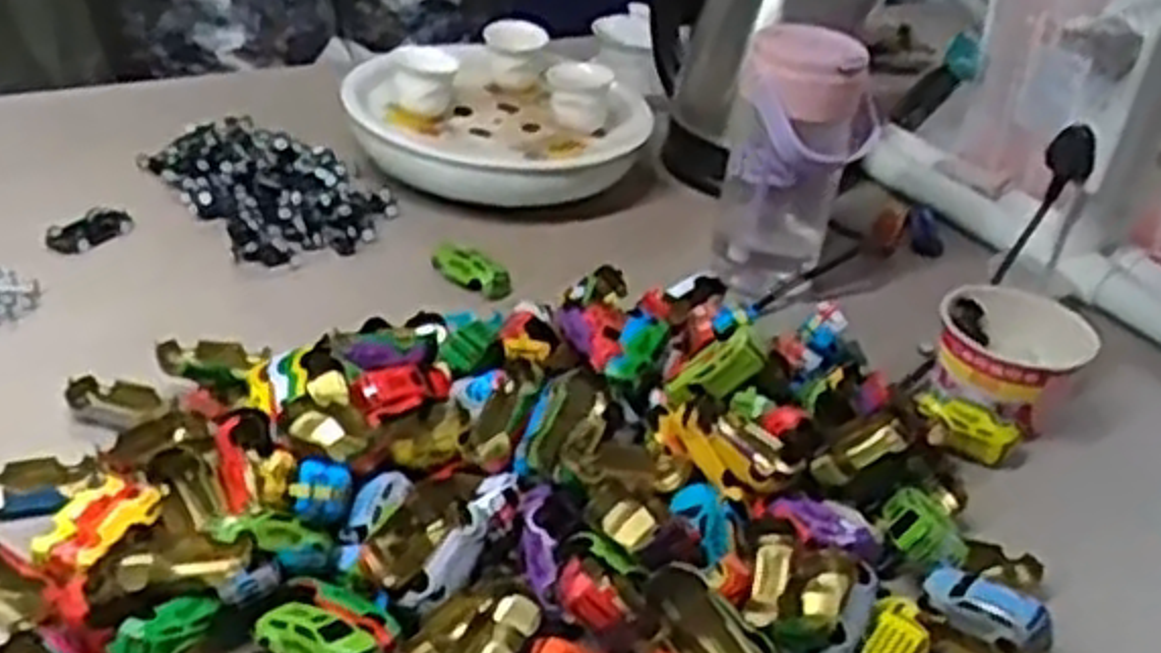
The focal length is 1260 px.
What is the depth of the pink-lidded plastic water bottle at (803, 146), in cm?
88.4
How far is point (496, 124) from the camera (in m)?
0.99
